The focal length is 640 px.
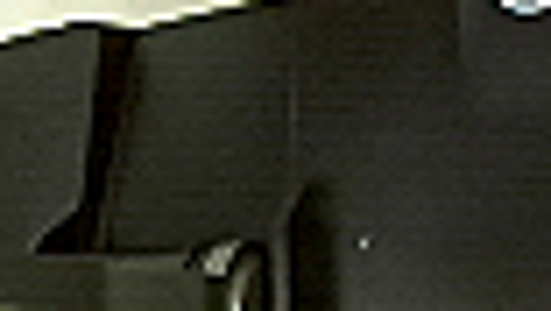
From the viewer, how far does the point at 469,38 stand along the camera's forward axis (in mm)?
458

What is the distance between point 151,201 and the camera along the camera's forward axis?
21.87 inches

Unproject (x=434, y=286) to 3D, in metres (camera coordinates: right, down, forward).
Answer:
(0.104, 0.085, 0.408)

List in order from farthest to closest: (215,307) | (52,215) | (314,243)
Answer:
(52,215) → (314,243) → (215,307)

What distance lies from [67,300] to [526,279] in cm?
27.4

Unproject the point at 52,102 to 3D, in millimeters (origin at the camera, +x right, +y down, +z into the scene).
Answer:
(-205, -48, 599)

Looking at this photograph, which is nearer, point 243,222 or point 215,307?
point 215,307

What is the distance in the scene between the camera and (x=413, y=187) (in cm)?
43.6

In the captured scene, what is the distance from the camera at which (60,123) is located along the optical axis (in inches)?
23.09

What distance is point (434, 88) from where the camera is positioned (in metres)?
0.46

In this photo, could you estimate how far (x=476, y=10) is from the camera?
1.516 ft

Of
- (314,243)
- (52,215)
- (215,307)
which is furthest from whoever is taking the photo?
(52,215)

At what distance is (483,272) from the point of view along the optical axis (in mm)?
402

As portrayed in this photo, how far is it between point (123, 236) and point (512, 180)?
1.055 ft

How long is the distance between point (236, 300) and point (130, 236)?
0.682 feet

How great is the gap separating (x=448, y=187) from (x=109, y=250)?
29.3 cm

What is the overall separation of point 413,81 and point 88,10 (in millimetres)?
656

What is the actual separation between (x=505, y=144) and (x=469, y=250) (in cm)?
7.5

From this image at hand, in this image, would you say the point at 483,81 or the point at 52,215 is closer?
the point at 483,81

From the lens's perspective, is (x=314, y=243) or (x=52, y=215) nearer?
(x=314, y=243)

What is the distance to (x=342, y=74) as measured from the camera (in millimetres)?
485

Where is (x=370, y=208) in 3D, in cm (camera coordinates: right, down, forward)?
(6.6, 3.7, 44.0)

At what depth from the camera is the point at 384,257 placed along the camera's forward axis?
425mm
